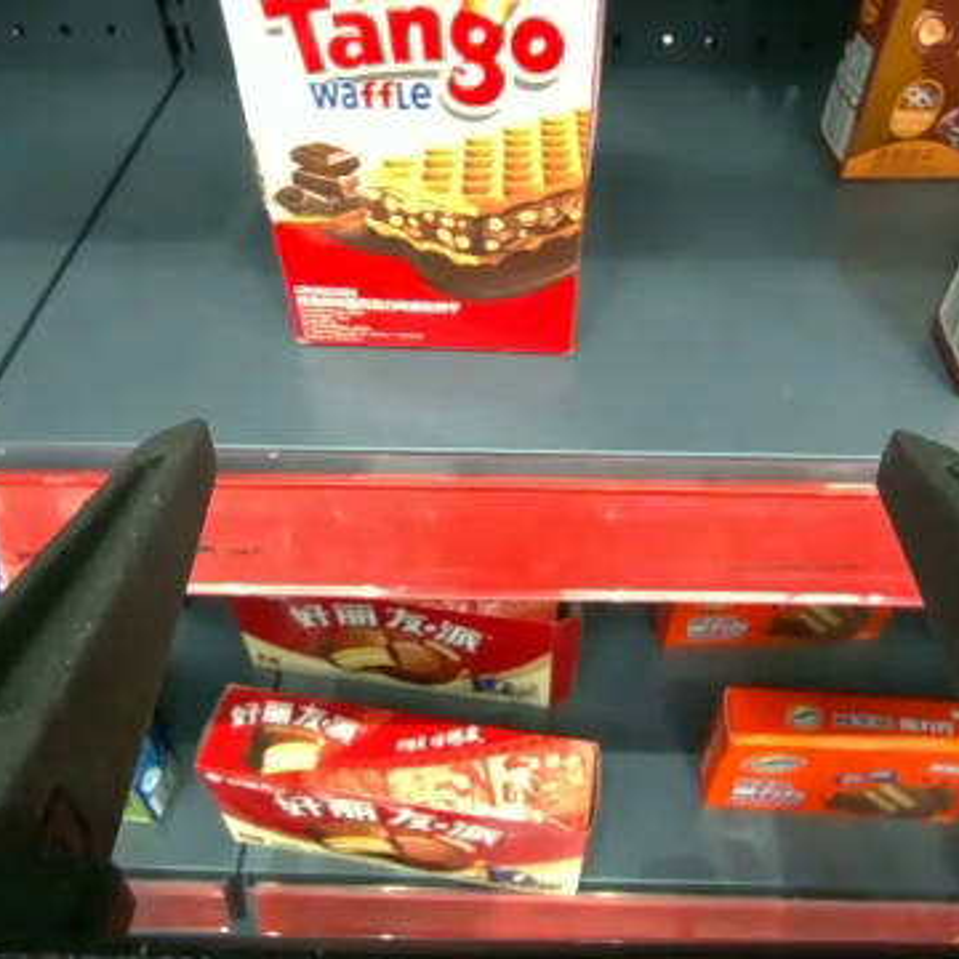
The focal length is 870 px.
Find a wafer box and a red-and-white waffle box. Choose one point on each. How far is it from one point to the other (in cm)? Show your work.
Wafer box: at (877, 757), depth ≈ 59.2 cm
Red-and-white waffle box: at (491, 651), depth ≈ 64.8 cm
Gap across the image ≈ 27.1 cm
Depth gap = 64.8 - 59.2 = 5.6 cm
Total distance = √(gap across the image² + depth gap²) = √(27.1² + 5.6²) = 27.7 cm
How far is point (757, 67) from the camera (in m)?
0.479
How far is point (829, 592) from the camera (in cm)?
31.0
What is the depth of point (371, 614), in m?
0.635
